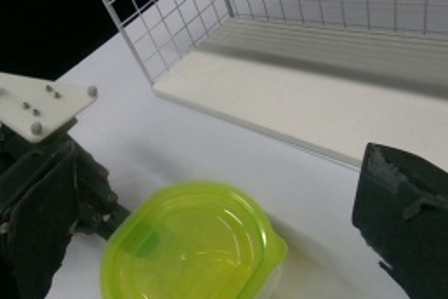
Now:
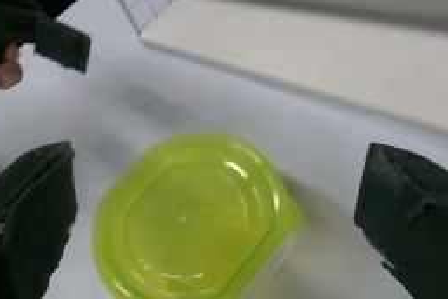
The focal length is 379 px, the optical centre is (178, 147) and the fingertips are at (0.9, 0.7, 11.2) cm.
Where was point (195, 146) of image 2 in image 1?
[195, 195]
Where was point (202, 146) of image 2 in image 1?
[201, 193]
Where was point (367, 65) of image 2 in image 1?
[359, 122]
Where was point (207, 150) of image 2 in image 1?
[206, 197]
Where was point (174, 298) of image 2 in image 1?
out of view
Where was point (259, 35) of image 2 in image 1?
[262, 91]
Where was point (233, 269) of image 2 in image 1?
out of view
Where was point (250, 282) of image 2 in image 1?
out of view
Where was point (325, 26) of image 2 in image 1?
[322, 85]
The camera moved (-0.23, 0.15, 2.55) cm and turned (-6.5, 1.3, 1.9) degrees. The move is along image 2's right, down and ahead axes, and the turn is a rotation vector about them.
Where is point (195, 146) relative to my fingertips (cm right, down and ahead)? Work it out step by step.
Same point in image 1: (195, 195)
Lens distortion: small
Without the rotation = (195, 195) rotated by (6.5, -1.3, -1.9) degrees = (187, 151)
Disparity in x = 187 − 195 = -8 px, too small to triangulate
Estimated depth ≈ 21.3 cm
Right of the camera = (x − centre x) × depth ÷ focal length = (195 − 178) × 21.3 ÷ 379 = 1.0 cm
Down from the camera = (y − centre y) × depth ÷ focal length = (146 − 147) × 21.3 ÷ 379 = -0.1 cm
From the fingertips = (right, down, depth) − fingertips = (1.0, -0.1, 21.3) − (0.9, 0.7, 11.2) = (0.1, -0.8, 10.1) cm
Between the fingers? no
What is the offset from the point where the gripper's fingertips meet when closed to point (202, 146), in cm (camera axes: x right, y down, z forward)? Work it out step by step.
Same point in image 1: (201, 193)
Lens distortion: small
Without the rotation = (201, 193) rotated by (6.5, -1.3, -1.9) degrees = (193, 149)
Disparity in x = 193 − 202 = -9 px, too small to triangulate
Estimated depth ≈ 21.0 cm
Right of the camera = (x − centre x) × depth ÷ focal length = (202 − 178) × 21.0 ÷ 379 = 1.3 cm
Down from the camera = (y − centre y) × depth ÷ focal length = (146 − 147) × 21.0 ÷ 379 = -0.1 cm
From the fingertips = (right, down, depth) − fingertips = (1.3, -0.1, 21.0) − (0.9, 0.7, 11.2) = (0.4, -0.8, 9.8) cm
Between the fingers? no
